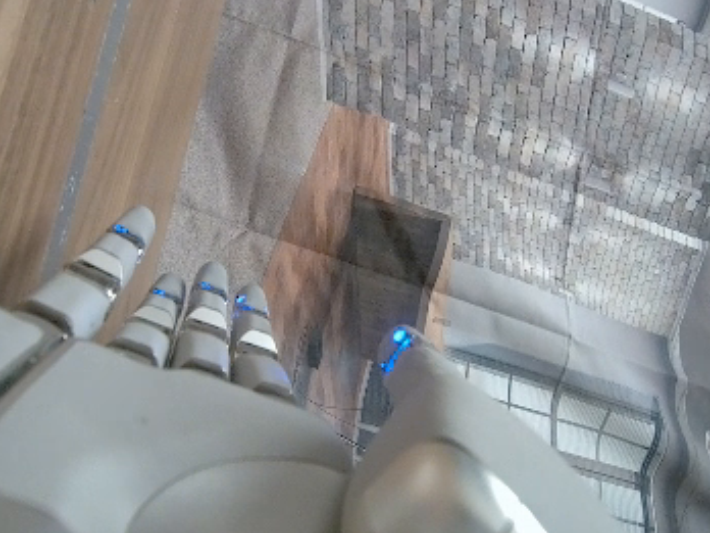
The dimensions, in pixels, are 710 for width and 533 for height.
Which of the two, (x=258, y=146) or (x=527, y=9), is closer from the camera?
(x=258, y=146)

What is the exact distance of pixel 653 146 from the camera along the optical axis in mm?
673

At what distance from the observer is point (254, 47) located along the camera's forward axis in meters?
0.517

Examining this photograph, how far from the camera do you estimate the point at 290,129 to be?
52.1 cm

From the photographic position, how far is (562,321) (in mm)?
590

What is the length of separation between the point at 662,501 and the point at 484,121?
0.477m

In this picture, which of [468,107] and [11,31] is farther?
[468,107]

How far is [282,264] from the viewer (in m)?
0.508

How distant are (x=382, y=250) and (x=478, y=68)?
26.1cm

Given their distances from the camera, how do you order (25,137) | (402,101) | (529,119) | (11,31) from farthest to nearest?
(529,119) > (402,101) > (25,137) > (11,31)

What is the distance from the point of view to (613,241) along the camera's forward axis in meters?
0.638

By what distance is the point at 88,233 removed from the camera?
23.1 centimetres

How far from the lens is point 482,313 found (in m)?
0.566

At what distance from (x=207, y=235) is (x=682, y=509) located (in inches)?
25.38

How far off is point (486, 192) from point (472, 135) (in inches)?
2.72

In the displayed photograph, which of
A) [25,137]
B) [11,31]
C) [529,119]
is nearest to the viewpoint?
[11,31]

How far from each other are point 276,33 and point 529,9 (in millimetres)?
349

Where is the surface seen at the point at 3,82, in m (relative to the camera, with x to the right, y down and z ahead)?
(-0.113, -0.055, 0.129)

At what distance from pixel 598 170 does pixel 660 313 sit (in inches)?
7.29

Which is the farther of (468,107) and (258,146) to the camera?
(468,107)

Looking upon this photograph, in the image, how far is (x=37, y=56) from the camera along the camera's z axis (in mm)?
145

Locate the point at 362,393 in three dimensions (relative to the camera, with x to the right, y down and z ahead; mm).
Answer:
(5, 133, 521)

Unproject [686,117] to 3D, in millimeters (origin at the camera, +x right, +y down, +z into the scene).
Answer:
(445, -189, 695)
